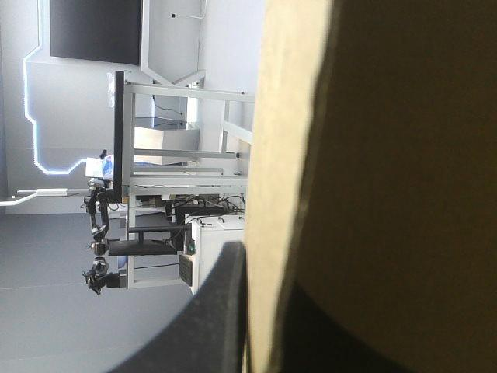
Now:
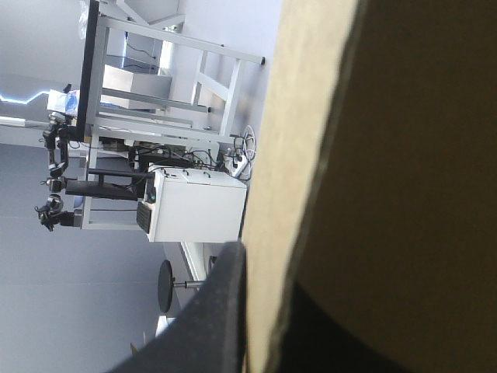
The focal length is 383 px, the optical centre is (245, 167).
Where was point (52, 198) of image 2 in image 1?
[97, 261]
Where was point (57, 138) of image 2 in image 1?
[97, 202]
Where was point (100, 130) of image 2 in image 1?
[137, 190]
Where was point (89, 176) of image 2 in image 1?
[130, 235]
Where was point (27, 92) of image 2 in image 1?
[68, 162]
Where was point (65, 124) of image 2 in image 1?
[104, 188]
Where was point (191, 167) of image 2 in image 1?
[226, 214]
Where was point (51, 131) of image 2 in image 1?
[91, 197]
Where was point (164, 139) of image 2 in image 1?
[198, 189]
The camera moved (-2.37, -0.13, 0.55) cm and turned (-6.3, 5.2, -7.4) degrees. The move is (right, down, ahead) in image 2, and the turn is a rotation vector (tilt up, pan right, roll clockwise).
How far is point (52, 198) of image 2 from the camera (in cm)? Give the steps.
In image 1: (97, 261)
Lens distortion: small
Without the rotation = (97, 261) rotated by (6.3, -5.2, 7.4) degrees = (50, 198)
Disparity in x = 50 - 52 = -2 px, too small to triangulate
Depth by eye ≈ 285.2 cm
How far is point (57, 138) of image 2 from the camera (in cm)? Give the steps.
In image 1: (97, 202)
Lens distortion: small
Without the rotation = (97, 202) rotated by (6.3, -5.2, 7.4) degrees = (55, 138)
Disparity in x = 55 - 57 = -2 px, too small to triangulate
Depth by eye ≈ 255.7 cm
